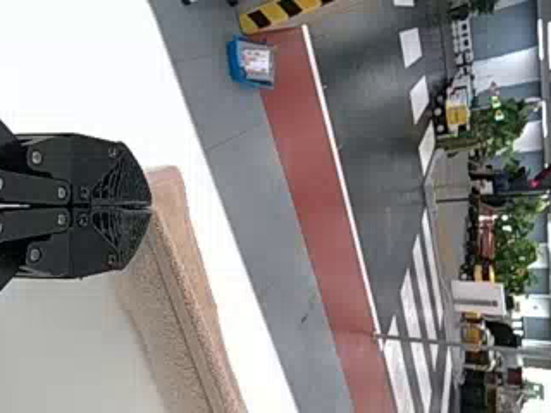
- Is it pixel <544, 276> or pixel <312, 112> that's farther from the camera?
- Pixel <544, 276> is farther.
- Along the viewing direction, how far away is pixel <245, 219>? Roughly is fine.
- About 1.9 m from the camera.
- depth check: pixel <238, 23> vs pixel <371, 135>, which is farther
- Pixel <371, 135> is the farther one.
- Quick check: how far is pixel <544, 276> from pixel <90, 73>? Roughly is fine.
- About 13.1 m apart.
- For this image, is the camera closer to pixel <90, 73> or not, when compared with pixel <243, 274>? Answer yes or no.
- yes
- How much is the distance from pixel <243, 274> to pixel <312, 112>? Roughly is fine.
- It comes to 2.4 m.
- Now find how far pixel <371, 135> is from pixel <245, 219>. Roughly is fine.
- I get 2.5 m.
